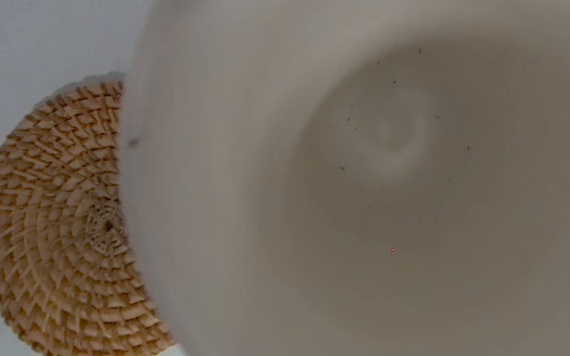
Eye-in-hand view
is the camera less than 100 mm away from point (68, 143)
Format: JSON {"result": false}
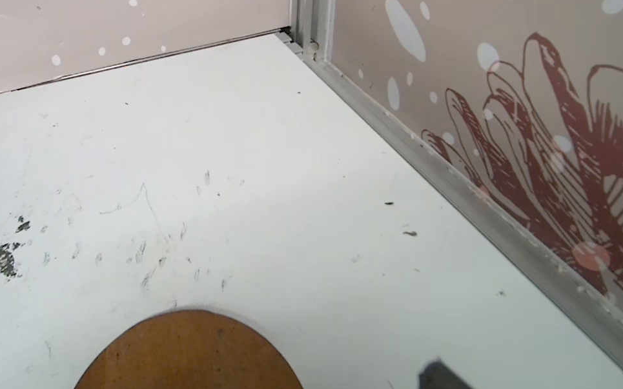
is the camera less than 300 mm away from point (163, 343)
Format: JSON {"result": true}
